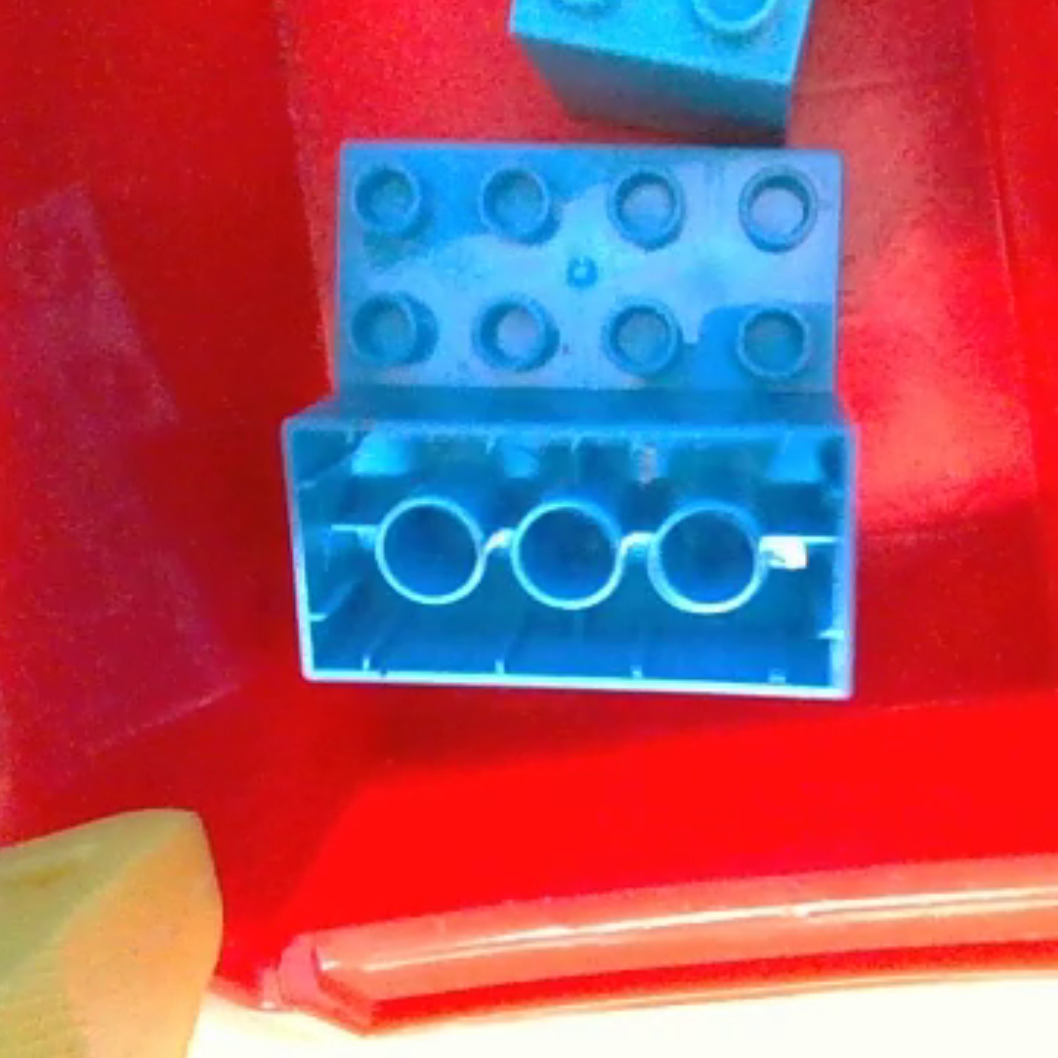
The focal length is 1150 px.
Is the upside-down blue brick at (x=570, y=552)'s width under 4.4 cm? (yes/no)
No
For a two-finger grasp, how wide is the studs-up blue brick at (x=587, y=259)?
6.2 cm
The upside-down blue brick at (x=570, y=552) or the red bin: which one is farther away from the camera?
The upside-down blue brick
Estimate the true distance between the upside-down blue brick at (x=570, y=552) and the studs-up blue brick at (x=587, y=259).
3.5 cm
